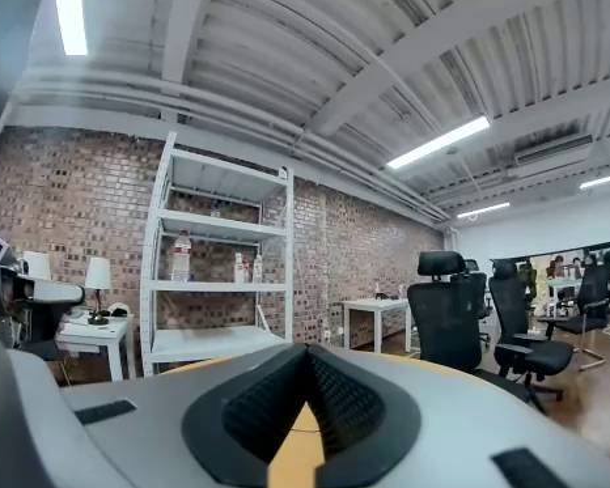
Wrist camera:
i need the depth for the point at (229, 346)
Give it in m.
about 1.1 m
Which object has the greater depth, the point at (195, 177) or the point at (369, 215)?
the point at (369, 215)
Check which of the point at (373, 140) and the point at (367, 261) is farther from the camera.
the point at (367, 261)
Compute the depth of the point at (295, 190) in camera coordinates. Give it in m.
about 2.3 m
The point at (283, 206) — depth in m?
about 2.1 m
distance from the point at (195, 177) to the point at (295, 190) in m?
about 1.1 m
